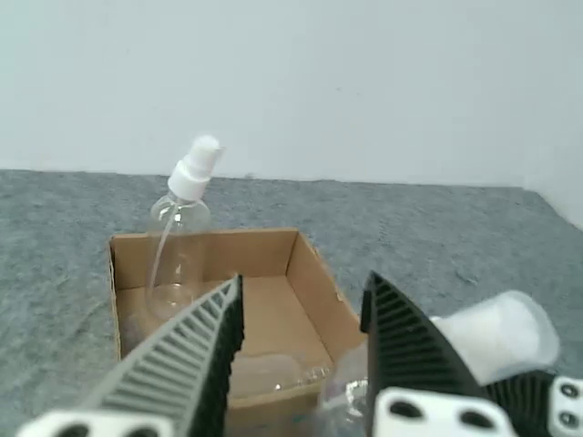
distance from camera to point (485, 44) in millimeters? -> 591 mm.
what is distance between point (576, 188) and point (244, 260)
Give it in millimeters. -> 681 mm.
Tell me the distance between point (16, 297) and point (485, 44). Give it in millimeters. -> 659 mm.
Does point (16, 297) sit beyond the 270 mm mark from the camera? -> Yes.
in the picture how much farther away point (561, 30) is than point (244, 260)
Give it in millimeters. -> 163 mm.
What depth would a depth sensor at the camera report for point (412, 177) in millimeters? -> 713 mm.
